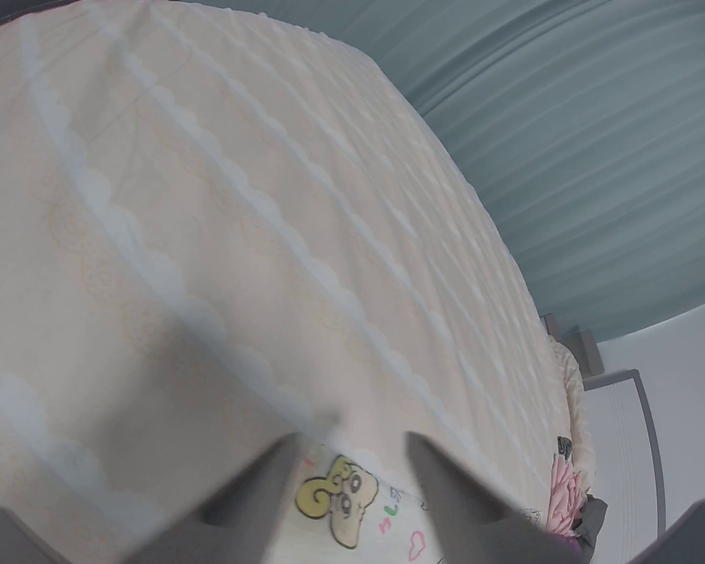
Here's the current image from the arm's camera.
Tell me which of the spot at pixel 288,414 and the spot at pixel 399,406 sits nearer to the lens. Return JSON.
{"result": "spot at pixel 288,414"}
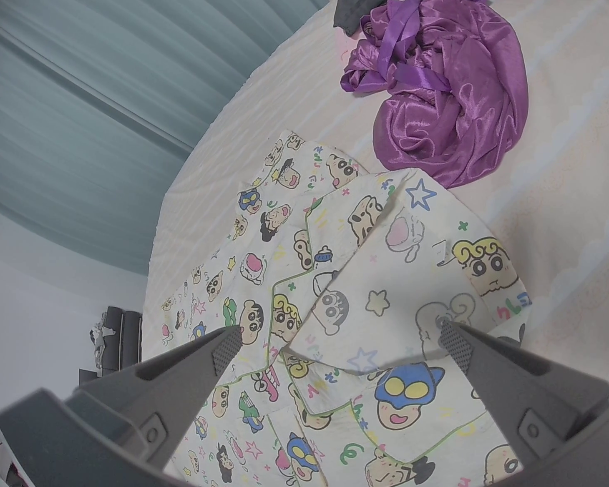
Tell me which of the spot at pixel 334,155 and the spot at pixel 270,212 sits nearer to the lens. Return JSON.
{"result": "spot at pixel 334,155"}
